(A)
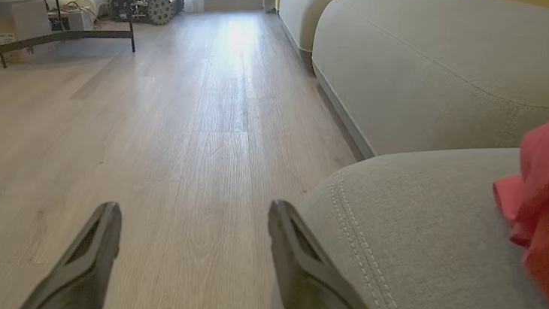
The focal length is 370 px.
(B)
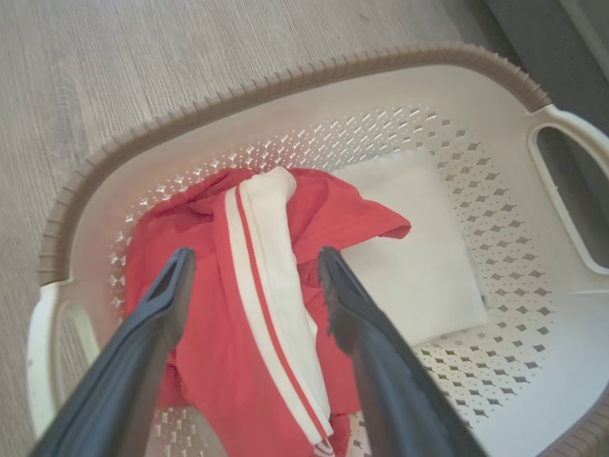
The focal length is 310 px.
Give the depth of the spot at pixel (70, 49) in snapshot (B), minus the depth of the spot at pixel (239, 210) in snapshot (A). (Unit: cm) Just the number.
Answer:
-56.0
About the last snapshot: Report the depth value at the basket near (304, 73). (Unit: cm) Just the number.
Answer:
15.8
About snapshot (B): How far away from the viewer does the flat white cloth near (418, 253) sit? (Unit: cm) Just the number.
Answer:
28.1
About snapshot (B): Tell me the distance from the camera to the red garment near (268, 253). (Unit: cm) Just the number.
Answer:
17.6
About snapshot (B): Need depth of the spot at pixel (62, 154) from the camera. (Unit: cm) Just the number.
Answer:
26.5
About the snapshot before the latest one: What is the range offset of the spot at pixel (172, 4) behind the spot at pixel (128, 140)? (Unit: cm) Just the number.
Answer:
194.4
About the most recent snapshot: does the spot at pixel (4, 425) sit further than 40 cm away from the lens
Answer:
No.
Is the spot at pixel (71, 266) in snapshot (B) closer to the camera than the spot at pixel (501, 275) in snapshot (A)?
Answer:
Yes.
